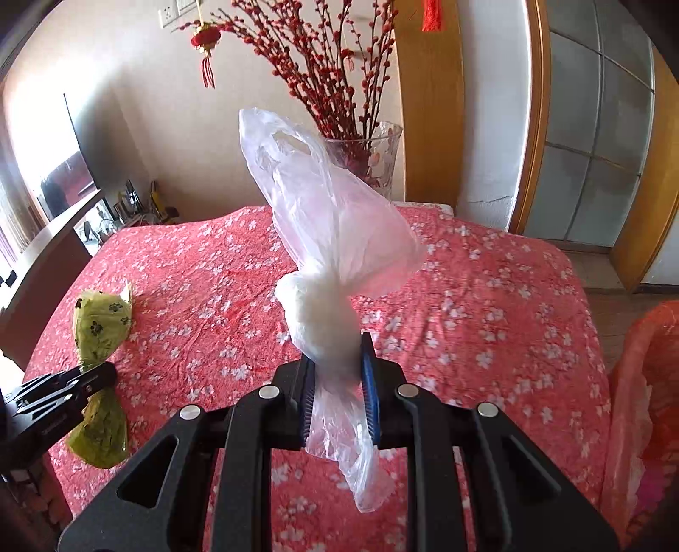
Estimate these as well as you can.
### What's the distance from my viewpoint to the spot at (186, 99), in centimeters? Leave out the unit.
60.0

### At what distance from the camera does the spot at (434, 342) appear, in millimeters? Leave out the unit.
148

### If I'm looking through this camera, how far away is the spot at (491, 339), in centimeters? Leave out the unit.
14.1

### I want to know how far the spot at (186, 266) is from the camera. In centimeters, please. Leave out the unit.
24.4

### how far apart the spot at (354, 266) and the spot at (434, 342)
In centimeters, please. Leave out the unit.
7.4

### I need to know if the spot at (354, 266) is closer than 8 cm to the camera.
no

